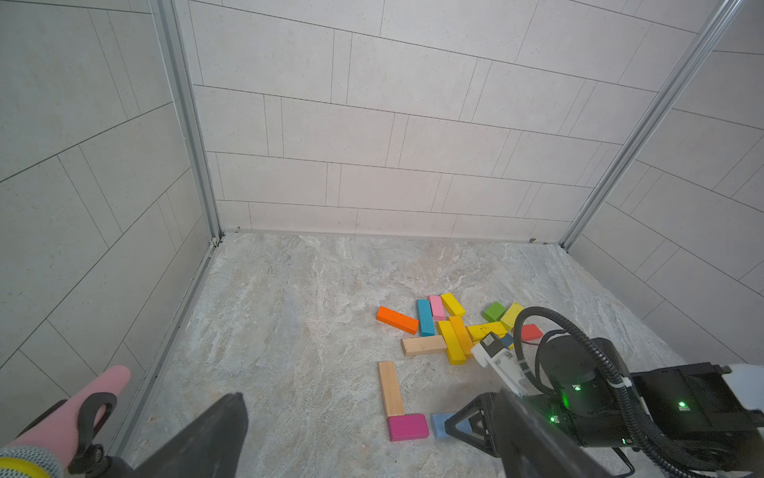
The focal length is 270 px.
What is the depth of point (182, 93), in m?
0.525
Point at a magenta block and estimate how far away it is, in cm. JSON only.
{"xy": [407, 427], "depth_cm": 40.1}
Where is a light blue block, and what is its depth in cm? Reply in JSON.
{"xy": [423, 304], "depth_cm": 59.6}
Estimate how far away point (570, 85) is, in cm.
66.7
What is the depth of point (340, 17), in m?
0.518
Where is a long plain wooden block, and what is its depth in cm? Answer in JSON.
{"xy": [418, 345], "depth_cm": 51.1}
